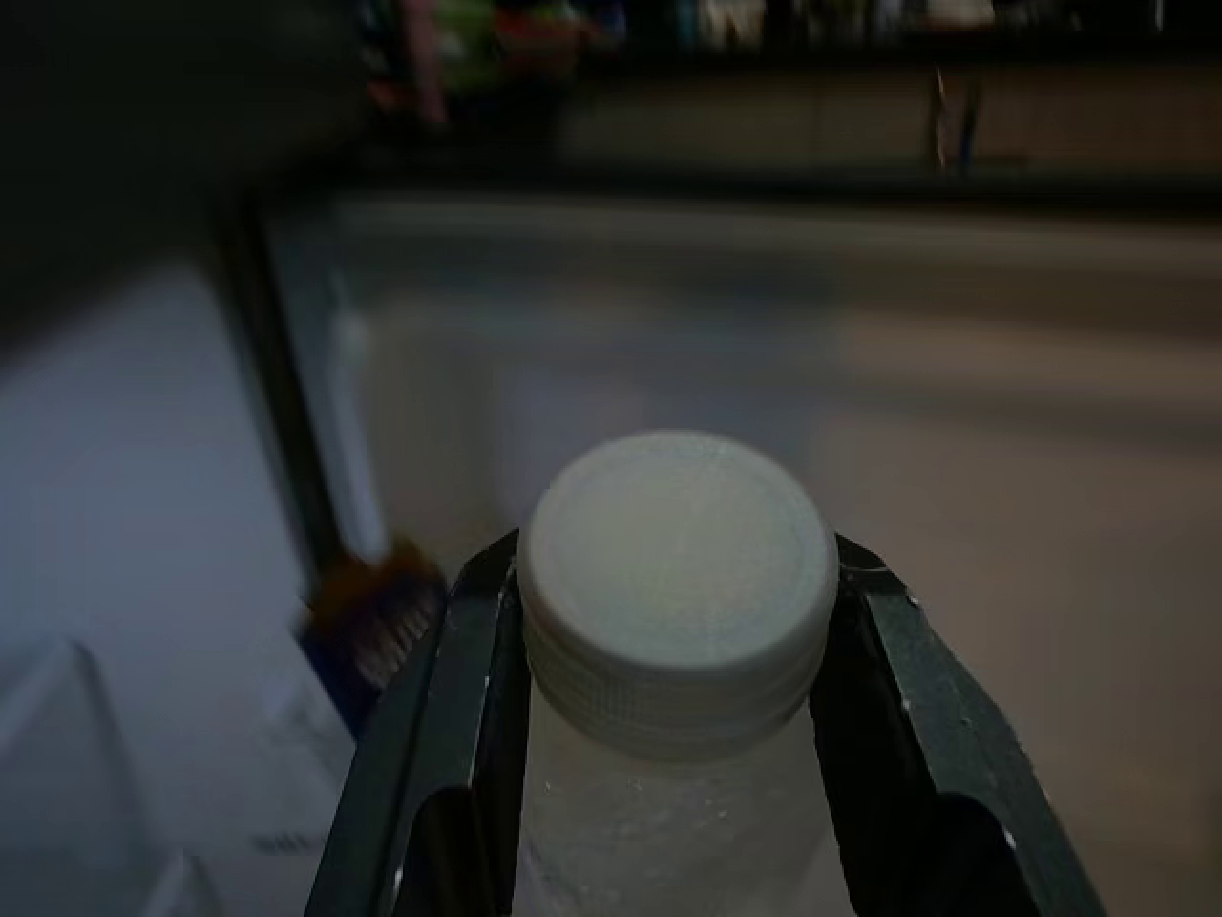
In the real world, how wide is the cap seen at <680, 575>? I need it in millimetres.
Roughly 32 millimetres.
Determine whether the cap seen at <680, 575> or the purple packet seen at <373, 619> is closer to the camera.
The cap.
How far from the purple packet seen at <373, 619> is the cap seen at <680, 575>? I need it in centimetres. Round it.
About 14 centimetres.
